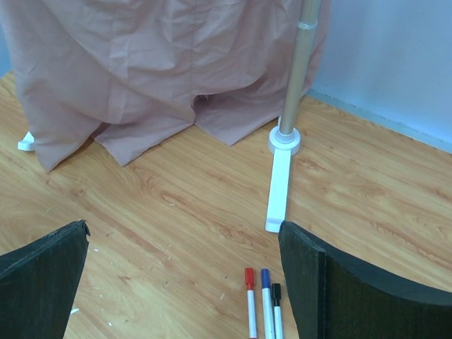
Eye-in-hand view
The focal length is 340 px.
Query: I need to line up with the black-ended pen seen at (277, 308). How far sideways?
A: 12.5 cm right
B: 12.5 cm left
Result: A
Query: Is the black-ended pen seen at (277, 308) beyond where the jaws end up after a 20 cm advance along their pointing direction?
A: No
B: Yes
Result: A
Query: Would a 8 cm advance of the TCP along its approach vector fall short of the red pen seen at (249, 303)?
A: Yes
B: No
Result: A
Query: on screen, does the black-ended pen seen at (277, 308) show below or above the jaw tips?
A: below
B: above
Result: A
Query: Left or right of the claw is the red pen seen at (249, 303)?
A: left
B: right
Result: B
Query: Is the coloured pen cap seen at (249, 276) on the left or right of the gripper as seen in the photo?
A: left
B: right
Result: B
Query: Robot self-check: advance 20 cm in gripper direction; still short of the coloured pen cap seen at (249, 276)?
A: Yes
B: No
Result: B
